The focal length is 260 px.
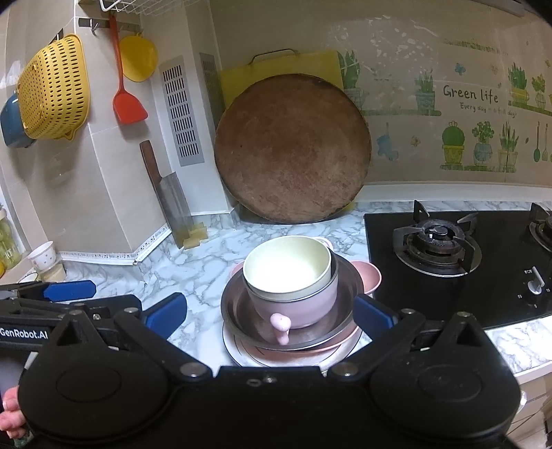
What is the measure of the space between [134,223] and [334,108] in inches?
20.66

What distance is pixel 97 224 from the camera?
523 mm

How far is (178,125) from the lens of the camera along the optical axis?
608 millimetres

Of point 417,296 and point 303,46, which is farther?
point 303,46

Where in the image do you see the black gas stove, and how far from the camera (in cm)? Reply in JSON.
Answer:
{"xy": [449, 256], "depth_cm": 40.9}

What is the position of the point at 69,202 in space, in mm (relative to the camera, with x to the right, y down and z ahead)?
(-528, -86, 516)

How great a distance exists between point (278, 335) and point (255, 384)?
0.234 metres

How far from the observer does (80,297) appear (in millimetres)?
202

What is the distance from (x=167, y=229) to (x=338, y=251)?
0.441 m

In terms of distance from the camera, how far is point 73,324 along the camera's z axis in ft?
0.219

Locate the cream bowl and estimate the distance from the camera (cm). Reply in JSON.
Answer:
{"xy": [286, 266], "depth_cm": 35.4}

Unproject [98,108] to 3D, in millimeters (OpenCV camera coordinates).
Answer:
(-370, -271, 408)

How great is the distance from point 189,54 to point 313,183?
18.17 inches

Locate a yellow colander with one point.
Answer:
[52,86]

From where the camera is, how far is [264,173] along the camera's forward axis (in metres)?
0.622

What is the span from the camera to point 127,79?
0.470m

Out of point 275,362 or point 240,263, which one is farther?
point 240,263

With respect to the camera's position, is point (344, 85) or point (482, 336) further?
point (344, 85)

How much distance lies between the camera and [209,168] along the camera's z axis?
0.652 metres

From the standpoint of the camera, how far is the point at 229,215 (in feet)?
2.293
